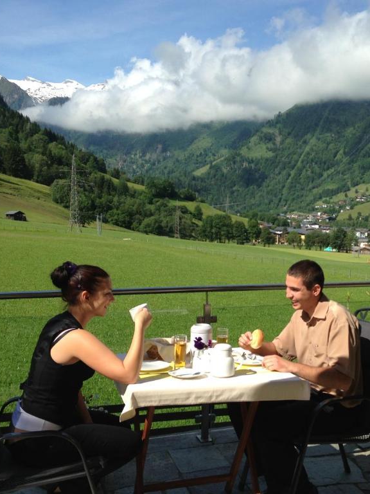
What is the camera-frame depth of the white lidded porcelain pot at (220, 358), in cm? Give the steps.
Edges: (222, 343), (222, 377)
Actual span across the view ≈ 17.6 cm
Apparent span = 377 − 343 = 34 px
Focal length ≈ 560 px
Depth = focal length × actual span ÷ apparent span = 560 × 17.6 ÷ 34 = 289.9 cm
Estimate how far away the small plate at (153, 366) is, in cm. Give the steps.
Edges: (141, 366), (171, 365)
Actual span across the view ≈ 16.1 cm
Apparent span = √((171 − 141)² + (366 − 365)²) = 30 px
Depth = focal length × actual span ÷ apparent span = 560 × 16.1 ÷ 30 = 300.5 cm
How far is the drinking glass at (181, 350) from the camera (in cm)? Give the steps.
Edges: (180, 334), (179, 368)
Actual span across the view ≈ 19.2 cm
Apparent span = √((180 − 179)² + (368 − 334)²) = 34 px
Depth = focal length × actual span ÷ apparent span = 560 × 19.2 ÷ 34 = 316.2 cm
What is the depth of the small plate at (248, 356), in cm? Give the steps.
Edges: (232, 357), (262, 357)
Actual span across the view ≈ 17.5 cm
Apparent span = 262 − 232 = 30 px
Depth = focal length × actual span ÷ apparent span = 560 × 17.5 ÷ 30 = 326.7 cm
